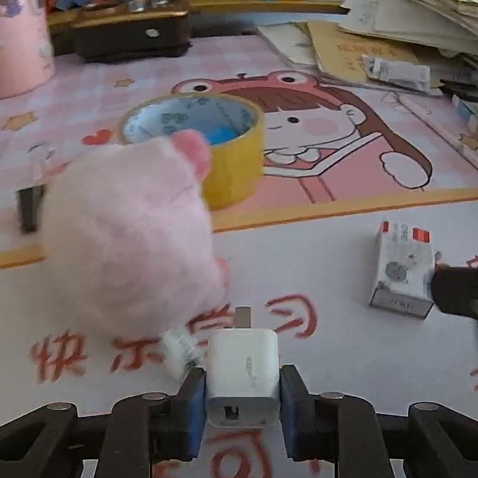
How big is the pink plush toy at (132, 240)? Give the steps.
Real size ≈ 7.6 cm
Edges: (118, 145), (148, 337)
Apparent size = √((148 − 118)² + (337 − 145)²) = 194 px
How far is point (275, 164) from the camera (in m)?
0.287
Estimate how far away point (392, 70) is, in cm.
40.1
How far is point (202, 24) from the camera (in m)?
0.496
